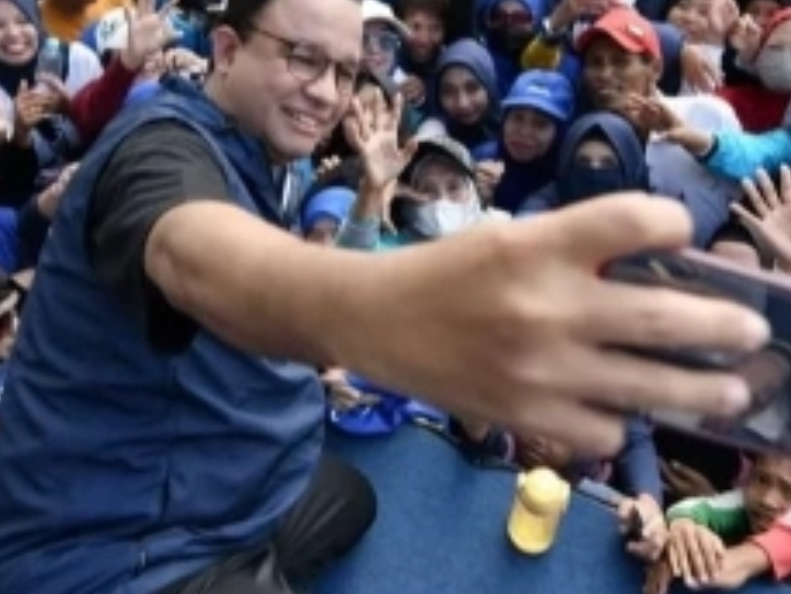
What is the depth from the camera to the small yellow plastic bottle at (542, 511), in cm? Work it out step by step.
Edges: (548, 467), (526, 556)
True size across the line of sight ≈ 24.8 cm
Size in the image = √((548 − 526)² + (556 − 467)²) = 92 px
Focal length ≈ 840 px
Distance = focal length × true size ÷ size in the image = 840 × 24.8 ÷ 92 = 226.4 cm
